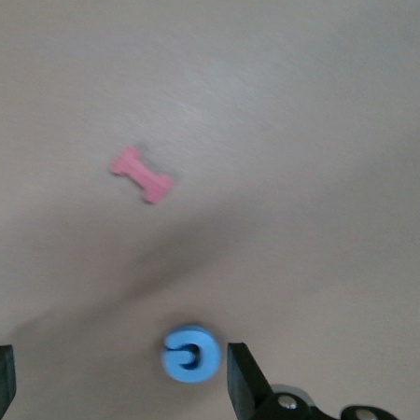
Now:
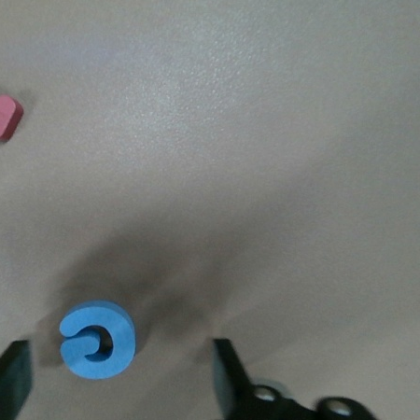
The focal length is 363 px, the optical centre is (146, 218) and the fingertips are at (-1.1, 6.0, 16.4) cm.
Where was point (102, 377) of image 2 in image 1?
[188, 381]
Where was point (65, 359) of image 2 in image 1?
[165, 364]
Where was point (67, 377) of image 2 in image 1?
[158, 377]
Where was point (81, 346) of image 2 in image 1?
[178, 357]
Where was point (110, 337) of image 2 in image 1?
[200, 354]
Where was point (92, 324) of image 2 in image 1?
[190, 343]
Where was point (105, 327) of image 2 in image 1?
[198, 346]
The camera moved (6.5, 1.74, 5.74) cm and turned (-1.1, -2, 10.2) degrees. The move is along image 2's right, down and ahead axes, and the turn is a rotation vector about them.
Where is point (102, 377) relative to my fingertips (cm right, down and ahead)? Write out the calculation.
Same point in image 1: (188, 381)
Lens distortion: small
Without the rotation = (188, 381) rotated by (1.1, 2, -10.2) degrees = (228, 363)
Parallax in x = 228 − 102 = 126 px
Pixels from centre = 228 − 146 = 82 px
Depth = (focal length × move right − pixels from centre × move ahead) ÷ parallax = (363 × 6.5 − 82 × 5.74) ÷ 126 = (2359.5 − 470.68) ÷ 126 = 1888.82 ÷ 126 = 15.0 cm
Right of the camera = (x − centre x) × depth ÷ focal length = (102 − 146) × 15.0 ÷ 363 = -1.8 cm
Down from the camera = (y − centre y) × depth ÷ focal length = (377 − 218) × 15.0 ÷ 363 = 6.6 cm
From the fingertips = (right, down, depth) − fingertips = (-1.8, 6.6, 15.0) − (-1.1, 6.0, 16.4) = (-0.7, 0.6, -1.4) cm
Would closing now pinch that exact spot? yes
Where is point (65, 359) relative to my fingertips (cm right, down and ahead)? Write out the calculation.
Same point in image 1: (165, 364)
Lens distortion: small
Without the rotation = (165, 364) rotated by (1.1, 2, -10.2) degrees = (202, 350)
Parallax in x = 202 − 65 = 137 px
Pixels from centre = 202 − 146 = 56 px
Depth = (focal length × move right − pixels from centre × move ahead) ÷ parallax = (363 × 6.5 − 56 × 5.74) ÷ 137 = (2359.5 − 321.44) ÷ 137 = 2038.06 ÷ 137 = 14.9 cm
Right of the camera = (x − centre x) × depth ÷ focal length = (65 − 146) × 14.9 ÷ 363 = -3.3 cm
Down from the camera = (y − centre y) × depth ÷ focal length = (359 − 218) × 14.9 ÷ 363 = 5.8 cm
From the fingertips = (right, down, depth) − fingertips = (-3.3, 5.8, 14.9) − (-1.1, 6.0, 16.4) = (-2.2, -0.2, -1.5) cm
Would closing now pinch that exact spot? maybe
